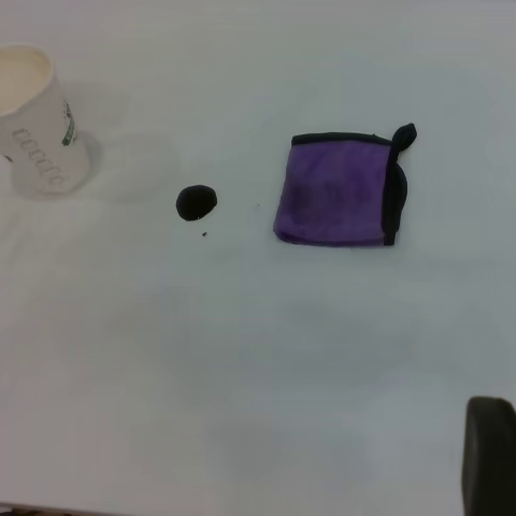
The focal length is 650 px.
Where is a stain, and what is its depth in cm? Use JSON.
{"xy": [197, 199], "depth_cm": 61.4}
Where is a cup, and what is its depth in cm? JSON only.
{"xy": [39, 142], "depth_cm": 56.3}
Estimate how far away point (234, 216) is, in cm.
60.0
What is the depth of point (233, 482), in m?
0.47
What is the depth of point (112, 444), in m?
0.49
